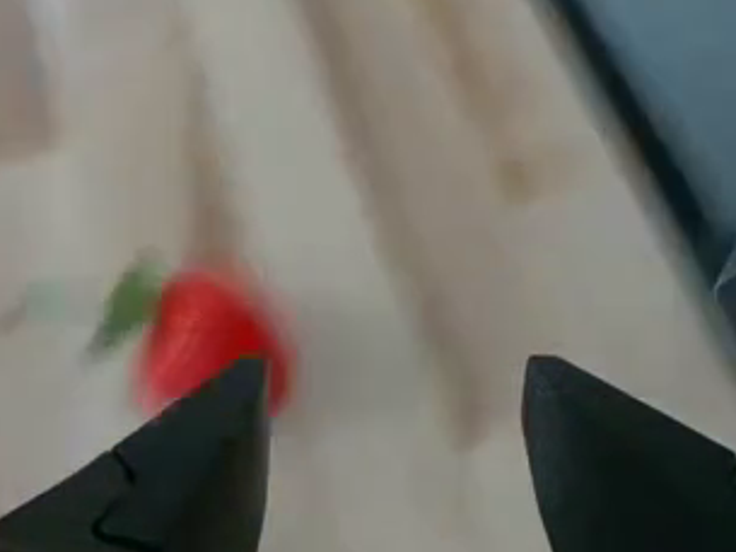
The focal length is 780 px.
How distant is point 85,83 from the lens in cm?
23.6

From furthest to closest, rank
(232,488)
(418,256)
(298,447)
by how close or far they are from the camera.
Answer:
(418,256)
(298,447)
(232,488)

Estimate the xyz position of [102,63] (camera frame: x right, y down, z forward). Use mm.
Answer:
(-83, -66, 240)

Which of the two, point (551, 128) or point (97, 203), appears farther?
point (551, 128)

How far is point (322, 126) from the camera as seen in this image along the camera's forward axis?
0.791ft

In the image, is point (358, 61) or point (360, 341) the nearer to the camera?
point (360, 341)

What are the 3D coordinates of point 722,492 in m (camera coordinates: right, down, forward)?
(0.031, 0.019, 0.069)

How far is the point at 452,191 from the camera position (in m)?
0.24

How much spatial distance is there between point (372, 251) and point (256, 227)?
0.03 m

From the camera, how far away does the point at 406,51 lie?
0.843 feet

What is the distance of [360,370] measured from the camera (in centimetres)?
21.0

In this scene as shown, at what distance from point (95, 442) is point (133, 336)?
29 millimetres

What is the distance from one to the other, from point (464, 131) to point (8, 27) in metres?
0.15

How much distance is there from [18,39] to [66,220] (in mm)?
69

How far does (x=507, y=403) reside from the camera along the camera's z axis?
21.2cm

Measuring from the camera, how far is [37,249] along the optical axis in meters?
0.21

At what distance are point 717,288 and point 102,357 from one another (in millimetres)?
178

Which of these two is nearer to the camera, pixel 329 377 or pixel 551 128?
pixel 329 377

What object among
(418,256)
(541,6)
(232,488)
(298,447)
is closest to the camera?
(232,488)

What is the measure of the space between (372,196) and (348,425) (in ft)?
0.23

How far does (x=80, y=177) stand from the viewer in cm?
22.1

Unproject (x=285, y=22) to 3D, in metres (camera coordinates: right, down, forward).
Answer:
(-0.027, -0.084, 0.257)

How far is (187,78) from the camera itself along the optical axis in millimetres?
242
